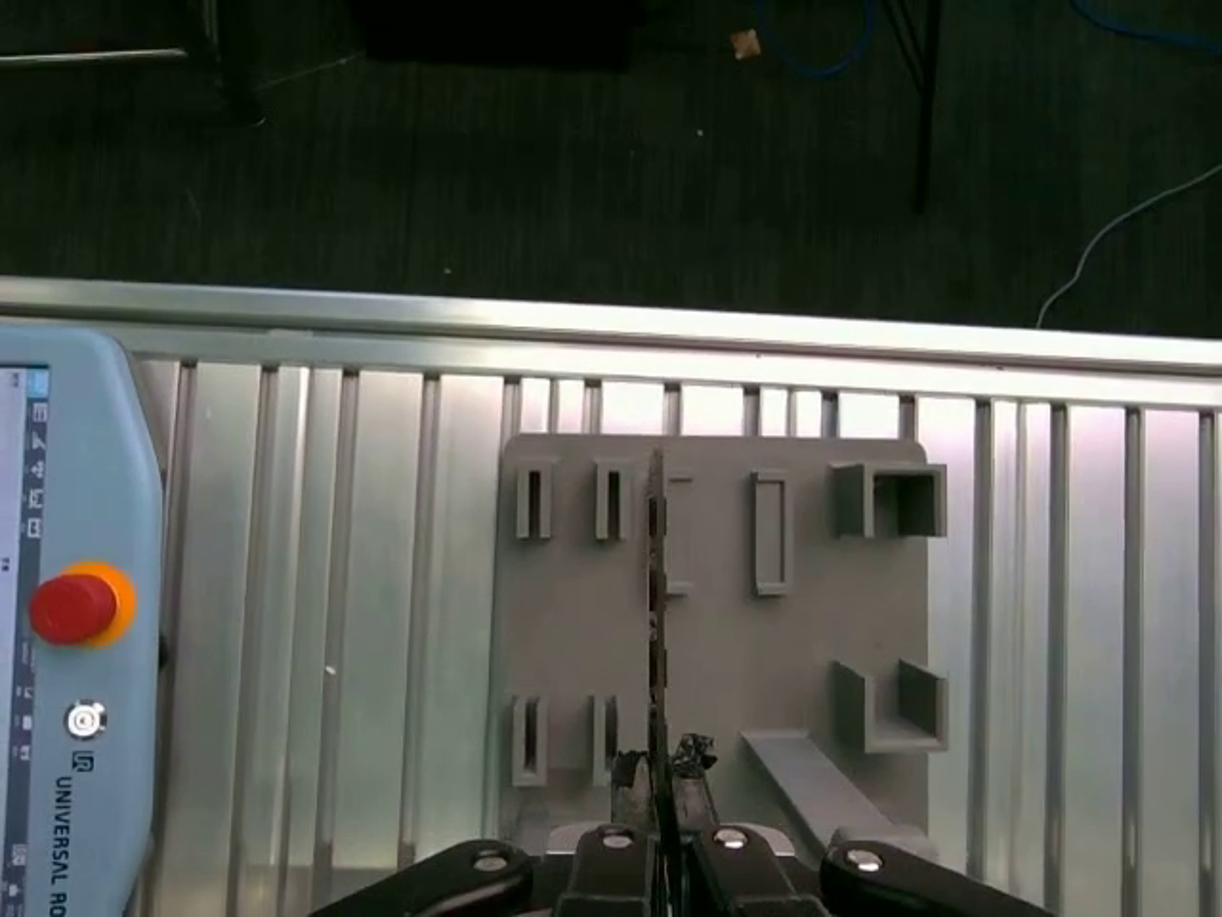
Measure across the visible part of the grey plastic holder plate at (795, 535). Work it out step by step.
Real span ≈ 20.8 cm
Edges: (497, 642), (927, 642)
Apparent span = 927 − 497 = 430 px
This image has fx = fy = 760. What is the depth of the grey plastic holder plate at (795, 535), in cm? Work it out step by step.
Depth = focal length × real span / apparent span = 760 × 20.8 / 430 = 36.8 cm
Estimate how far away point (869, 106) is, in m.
1.212
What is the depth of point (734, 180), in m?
1.189
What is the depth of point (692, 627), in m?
0.363
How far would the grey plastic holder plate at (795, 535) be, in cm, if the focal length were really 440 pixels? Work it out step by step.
Depth = focal length × real span / apparent span = 440 × 20.8 / 430 = 21.3 cm
